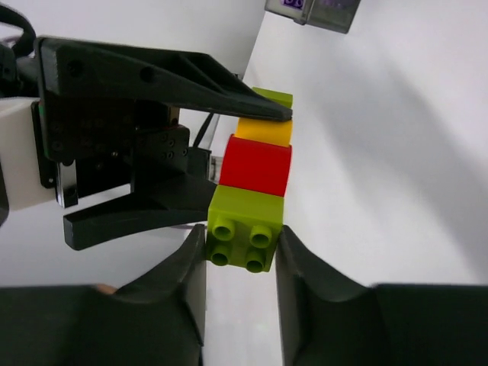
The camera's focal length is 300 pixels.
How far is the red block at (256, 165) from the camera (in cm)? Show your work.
Real size ≈ 3.1 cm
Endpoints: (224, 159), (288, 171)
Size in the image = sqrt((288 - 224)^2 + (171 - 159)^2) = 65 px
Depth = focal length * real size / size in the image = 300 * 3.1 / 65 = 14.3 cm
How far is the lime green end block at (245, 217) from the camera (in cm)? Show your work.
Real size ≈ 3.4 cm
Endpoints: (236, 265), (250, 192)
Size in the image = sqrt((250 - 236)^2 + (265 - 192)^2) = 74 px
Depth = focal length * real size / size in the image = 300 * 3.4 / 74 = 13.8 cm
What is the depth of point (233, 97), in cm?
16.7
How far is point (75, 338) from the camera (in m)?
0.036
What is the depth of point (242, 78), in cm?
86.4
